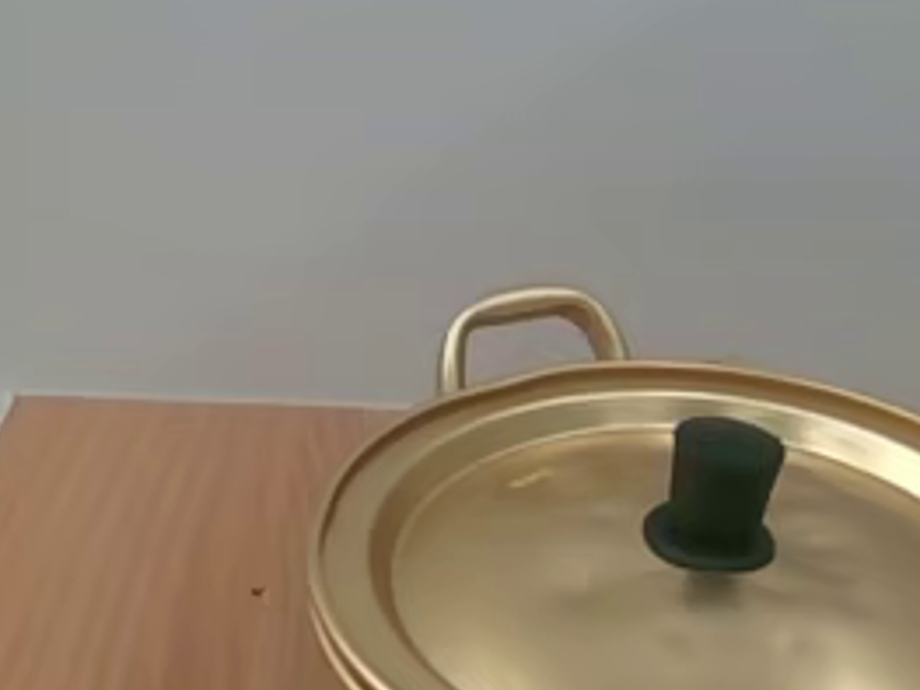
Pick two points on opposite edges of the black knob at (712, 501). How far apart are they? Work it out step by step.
Actual size ~ 3.0 cm
Opposite edges: (705, 567), (722, 418)
Size in pixels = sqrt((722 - 705)**2 + (567 - 418)**2) = 150 px
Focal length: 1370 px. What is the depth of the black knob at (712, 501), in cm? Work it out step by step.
Distance from the camera = focal length * actual size / size in pixels = 1370 * 3.0 / 150 = 27.4 cm
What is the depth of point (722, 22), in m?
0.426
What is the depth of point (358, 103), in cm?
43.7
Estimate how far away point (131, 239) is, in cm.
45.9
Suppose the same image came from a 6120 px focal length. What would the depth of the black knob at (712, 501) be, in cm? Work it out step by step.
Distance from the camera = focal length * actual size / size in pixels = 6120 * 3.0 / 150 = 122.4 cm
